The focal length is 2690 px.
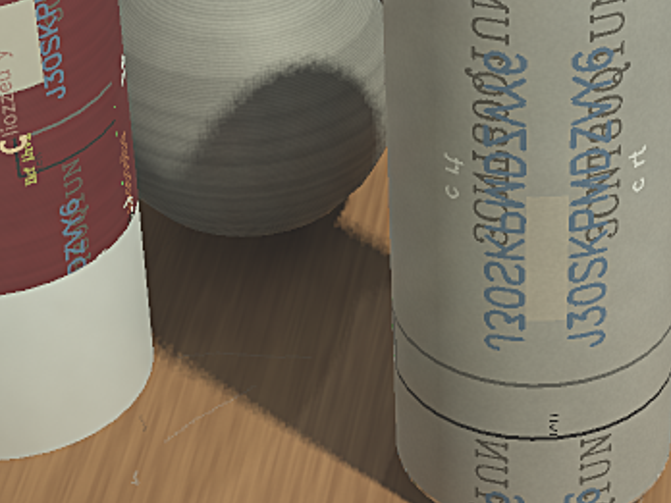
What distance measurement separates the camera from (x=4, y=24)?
1.540 feet

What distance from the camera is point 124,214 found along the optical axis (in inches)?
20.27

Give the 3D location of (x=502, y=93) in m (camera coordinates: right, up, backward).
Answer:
(0.027, 0.026, -0.441)

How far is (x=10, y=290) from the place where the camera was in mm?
502

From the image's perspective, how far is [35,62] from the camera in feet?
1.56

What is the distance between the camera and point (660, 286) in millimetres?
477

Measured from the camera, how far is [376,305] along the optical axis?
0.56 m

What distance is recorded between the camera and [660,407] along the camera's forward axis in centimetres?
49.6

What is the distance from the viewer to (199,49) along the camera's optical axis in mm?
538
